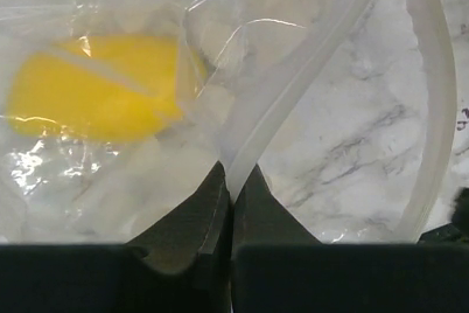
Is the strip of image to the left of the yellow fruit at (62, 98) narrower than the strip to its right?
A) no
B) yes
B

To centre the yellow fruit at (62, 98) in a zoomed-in view, which direction should the view window pan, left or right?
A) left
B) right
A

